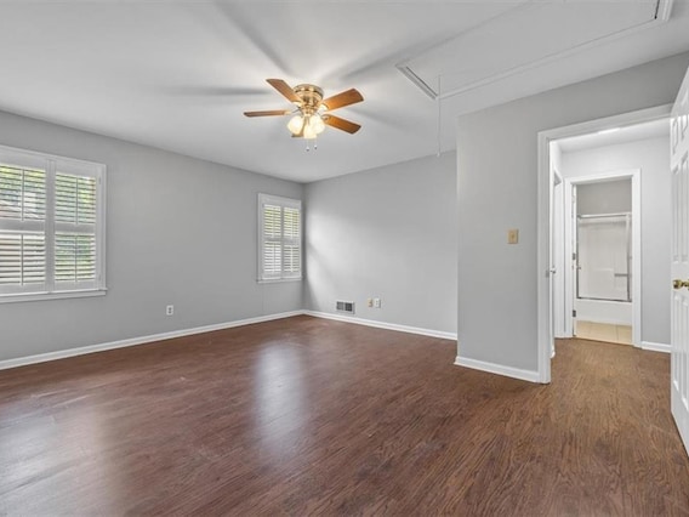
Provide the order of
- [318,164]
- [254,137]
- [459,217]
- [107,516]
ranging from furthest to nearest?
[318,164] > [254,137] > [459,217] > [107,516]

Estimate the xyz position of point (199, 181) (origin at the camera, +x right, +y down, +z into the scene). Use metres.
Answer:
(-2.12, -1.13, 4.85)

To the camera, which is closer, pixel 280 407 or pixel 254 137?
pixel 280 407

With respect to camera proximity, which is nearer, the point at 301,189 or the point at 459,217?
the point at 459,217

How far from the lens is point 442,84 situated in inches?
109

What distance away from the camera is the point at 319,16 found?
1.97 meters

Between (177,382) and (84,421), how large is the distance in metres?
0.74

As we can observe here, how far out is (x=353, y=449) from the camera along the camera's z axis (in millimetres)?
1894

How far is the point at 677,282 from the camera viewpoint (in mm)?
1835

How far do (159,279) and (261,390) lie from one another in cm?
257

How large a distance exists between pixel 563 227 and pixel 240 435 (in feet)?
15.3

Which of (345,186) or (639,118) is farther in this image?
(345,186)

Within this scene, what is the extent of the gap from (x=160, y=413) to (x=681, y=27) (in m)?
4.25

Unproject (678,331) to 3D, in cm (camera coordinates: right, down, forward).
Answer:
(203, 45, 198)

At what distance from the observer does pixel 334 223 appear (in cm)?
591

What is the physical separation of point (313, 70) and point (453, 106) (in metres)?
1.42

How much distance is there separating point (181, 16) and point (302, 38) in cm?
73

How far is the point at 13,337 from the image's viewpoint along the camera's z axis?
3.35 metres

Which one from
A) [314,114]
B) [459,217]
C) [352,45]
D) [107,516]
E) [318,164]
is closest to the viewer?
[107,516]

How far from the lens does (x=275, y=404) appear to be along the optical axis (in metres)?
2.48

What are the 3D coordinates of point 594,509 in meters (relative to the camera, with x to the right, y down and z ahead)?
(1.10, 1.10, 1.43)

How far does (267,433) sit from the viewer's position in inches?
81.7

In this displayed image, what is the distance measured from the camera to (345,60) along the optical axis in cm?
239
